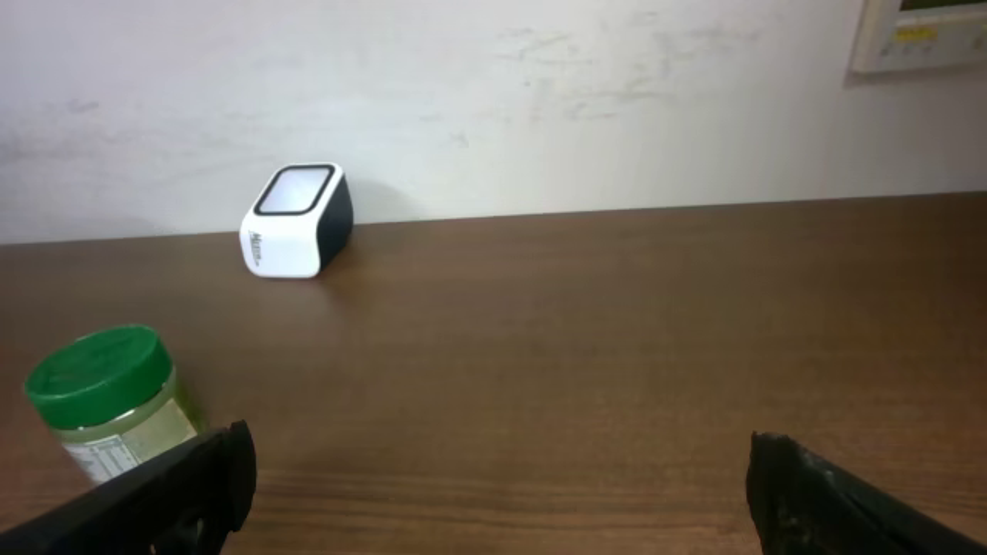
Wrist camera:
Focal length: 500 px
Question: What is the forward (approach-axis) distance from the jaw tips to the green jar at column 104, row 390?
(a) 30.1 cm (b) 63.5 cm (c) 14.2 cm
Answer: (c) 14.2 cm

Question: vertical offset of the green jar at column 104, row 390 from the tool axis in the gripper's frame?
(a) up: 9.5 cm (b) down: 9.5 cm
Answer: (b) down: 9.5 cm

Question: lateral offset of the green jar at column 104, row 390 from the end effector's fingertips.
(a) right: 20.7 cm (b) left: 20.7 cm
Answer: (b) left: 20.7 cm

